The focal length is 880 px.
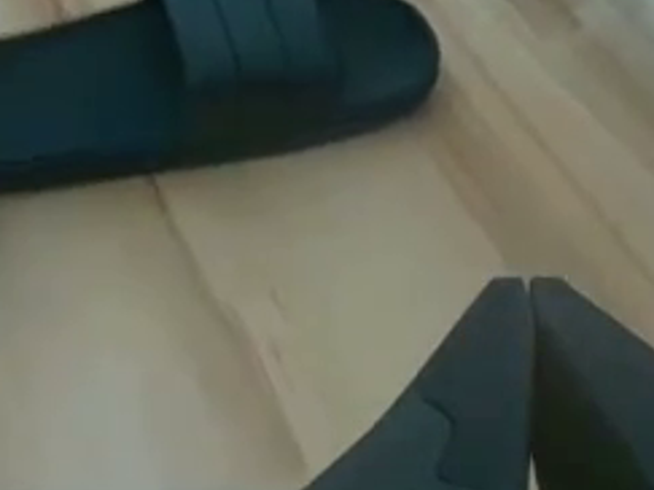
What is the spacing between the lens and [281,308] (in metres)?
0.368

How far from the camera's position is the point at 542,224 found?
0.378m

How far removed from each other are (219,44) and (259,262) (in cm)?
9.4

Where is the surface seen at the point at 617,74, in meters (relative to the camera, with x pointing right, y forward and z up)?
(0.148, 0.421, 0.087)

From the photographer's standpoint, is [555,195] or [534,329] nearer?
[534,329]

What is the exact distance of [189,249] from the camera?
38.6cm

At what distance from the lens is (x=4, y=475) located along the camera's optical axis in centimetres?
34.2

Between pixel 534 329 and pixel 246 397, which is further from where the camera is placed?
pixel 246 397

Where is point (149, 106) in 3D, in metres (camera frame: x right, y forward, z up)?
(-0.076, 0.392, 0.062)

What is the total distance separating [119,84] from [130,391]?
0.136m

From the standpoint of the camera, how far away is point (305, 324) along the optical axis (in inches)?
14.30

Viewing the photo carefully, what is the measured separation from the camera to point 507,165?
1.300 ft

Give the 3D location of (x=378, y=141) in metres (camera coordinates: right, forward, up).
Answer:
(0.025, 0.409, 0.049)

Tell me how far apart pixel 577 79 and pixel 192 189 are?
195 mm

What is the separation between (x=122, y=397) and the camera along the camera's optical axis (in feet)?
1.161

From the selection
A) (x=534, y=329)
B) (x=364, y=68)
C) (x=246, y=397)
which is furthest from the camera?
(x=364, y=68)

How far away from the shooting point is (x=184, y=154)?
1.297ft

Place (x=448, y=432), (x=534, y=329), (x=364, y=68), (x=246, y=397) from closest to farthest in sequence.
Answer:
1. (x=448, y=432)
2. (x=534, y=329)
3. (x=246, y=397)
4. (x=364, y=68)

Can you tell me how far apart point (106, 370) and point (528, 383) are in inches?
11.94

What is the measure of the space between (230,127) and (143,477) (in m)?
0.145

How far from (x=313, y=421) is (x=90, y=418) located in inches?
3.29

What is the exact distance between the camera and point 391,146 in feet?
1.335
